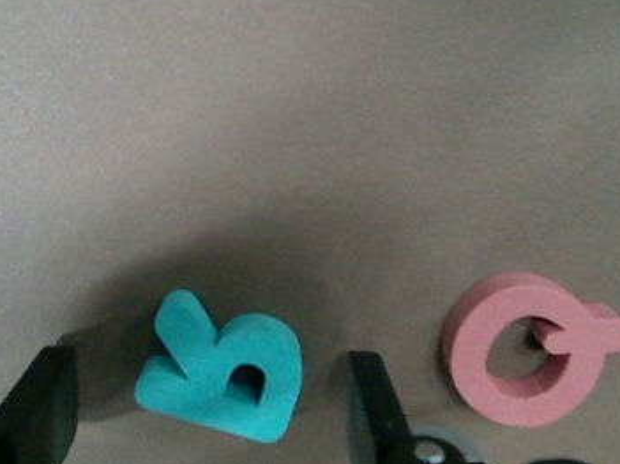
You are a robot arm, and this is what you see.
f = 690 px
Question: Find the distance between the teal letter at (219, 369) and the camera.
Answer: 0.145 metres

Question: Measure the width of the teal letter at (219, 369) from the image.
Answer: 0.030 metres

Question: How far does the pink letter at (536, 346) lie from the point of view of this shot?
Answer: 0.151 metres

